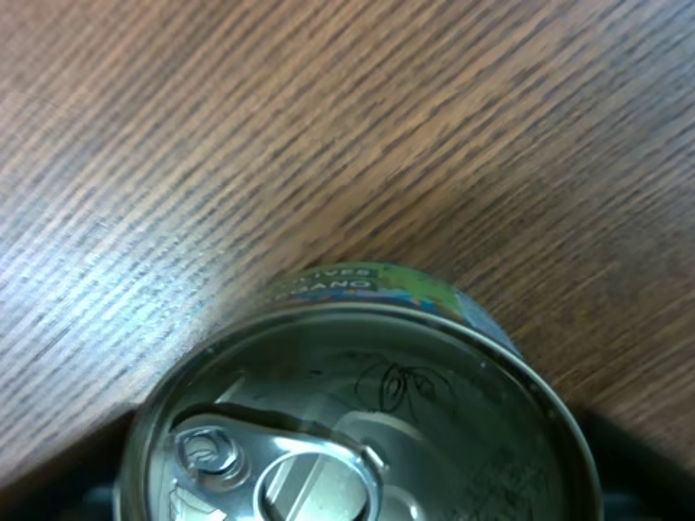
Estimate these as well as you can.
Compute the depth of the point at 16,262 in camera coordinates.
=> 10.7 cm
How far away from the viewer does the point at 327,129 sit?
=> 9.4 cm
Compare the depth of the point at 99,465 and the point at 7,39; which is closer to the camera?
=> the point at 99,465
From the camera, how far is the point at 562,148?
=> 9.0 cm
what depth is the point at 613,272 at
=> 9.4 cm
